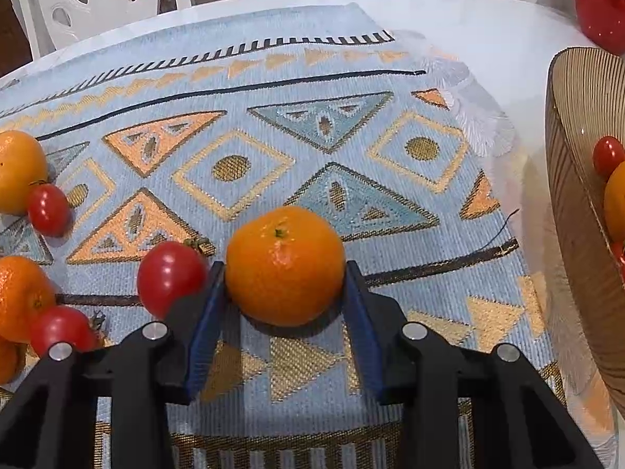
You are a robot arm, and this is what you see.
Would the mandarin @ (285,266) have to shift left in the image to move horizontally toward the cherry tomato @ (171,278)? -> yes
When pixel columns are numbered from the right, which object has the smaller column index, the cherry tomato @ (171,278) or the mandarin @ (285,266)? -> the mandarin
